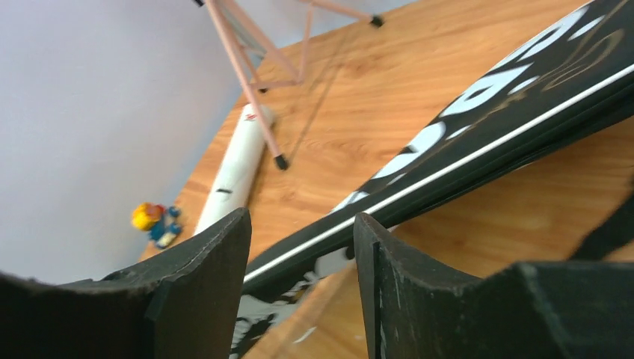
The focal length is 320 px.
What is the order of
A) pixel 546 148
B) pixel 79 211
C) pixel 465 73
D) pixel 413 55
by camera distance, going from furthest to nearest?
pixel 79 211 > pixel 413 55 > pixel 465 73 > pixel 546 148

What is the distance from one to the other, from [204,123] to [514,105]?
80.2 cm

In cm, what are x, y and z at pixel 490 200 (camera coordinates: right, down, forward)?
(17.6, 2.2, 31.8)

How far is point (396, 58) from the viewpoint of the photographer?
21.15 inches

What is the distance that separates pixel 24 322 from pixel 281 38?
94.1 centimetres

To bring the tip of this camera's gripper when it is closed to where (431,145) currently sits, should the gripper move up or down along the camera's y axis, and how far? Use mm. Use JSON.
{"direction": "up", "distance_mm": 45}

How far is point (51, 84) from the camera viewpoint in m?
0.65

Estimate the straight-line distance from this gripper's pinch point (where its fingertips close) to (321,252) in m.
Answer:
0.05

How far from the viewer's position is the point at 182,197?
0.78 m

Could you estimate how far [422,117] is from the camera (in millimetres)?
433

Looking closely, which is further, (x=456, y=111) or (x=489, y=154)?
(x=456, y=111)

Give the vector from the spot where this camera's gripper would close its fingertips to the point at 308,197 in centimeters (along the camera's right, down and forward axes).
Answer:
(-0.2, 1.1, 34.3)

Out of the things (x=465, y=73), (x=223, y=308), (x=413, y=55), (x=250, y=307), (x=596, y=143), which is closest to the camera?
(x=223, y=308)

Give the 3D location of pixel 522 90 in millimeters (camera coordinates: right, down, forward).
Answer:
(150, -62, 227)

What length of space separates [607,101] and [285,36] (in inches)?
32.66

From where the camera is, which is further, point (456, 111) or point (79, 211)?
point (79, 211)

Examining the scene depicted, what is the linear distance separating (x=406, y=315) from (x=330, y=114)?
21.05 inches

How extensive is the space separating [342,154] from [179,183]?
0.52m

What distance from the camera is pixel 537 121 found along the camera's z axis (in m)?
0.16

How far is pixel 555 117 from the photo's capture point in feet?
0.51

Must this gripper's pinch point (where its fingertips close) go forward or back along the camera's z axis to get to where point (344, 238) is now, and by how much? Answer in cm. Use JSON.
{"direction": "forward", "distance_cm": 3.5}

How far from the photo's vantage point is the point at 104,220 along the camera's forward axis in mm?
730

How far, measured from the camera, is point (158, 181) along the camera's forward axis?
2.630ft

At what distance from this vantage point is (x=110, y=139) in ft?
2.39

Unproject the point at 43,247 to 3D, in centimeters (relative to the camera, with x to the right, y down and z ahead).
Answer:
(-56.3, 14.5, 66.2)

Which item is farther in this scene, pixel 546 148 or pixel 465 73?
pixel 465 73

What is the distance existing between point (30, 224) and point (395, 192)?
0.78 metres
